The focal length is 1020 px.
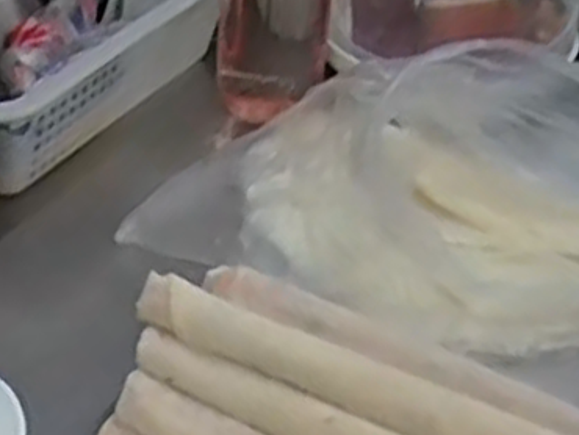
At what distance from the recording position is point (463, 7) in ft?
2.558

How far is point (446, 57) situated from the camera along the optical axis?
602 mm

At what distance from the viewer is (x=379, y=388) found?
46.5 centimetres

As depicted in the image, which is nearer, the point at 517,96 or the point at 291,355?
the point at 291,355

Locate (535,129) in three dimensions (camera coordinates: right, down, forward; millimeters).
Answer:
(160, -57, 661)

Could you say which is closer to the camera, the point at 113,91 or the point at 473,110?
the point at 473,110

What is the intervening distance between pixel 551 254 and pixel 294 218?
174 mm

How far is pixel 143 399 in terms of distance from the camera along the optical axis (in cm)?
49.6

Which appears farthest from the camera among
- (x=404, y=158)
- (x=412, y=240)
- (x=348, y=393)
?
(x=404, y=158)

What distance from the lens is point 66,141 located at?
687 millimetres

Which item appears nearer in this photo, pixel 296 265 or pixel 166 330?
pixel 166 330

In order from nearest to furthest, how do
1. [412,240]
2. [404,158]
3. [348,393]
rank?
[348,393] → [412,240] → [404,158]

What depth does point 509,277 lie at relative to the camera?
2.056ft

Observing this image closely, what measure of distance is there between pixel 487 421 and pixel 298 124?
1.001ft

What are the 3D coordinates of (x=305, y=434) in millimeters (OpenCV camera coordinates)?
(8, 99, 470)

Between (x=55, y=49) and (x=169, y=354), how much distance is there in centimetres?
26.4

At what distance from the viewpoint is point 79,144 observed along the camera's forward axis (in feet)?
2.308

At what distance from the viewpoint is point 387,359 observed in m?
0.498

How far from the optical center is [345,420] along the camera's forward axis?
46.6 cm

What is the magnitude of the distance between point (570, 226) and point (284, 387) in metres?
0.270

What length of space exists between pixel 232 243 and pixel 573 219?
23.0 cm

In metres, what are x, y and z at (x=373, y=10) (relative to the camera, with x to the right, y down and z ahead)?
(0.064, -0.158, 0.779)

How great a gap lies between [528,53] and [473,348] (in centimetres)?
18.8
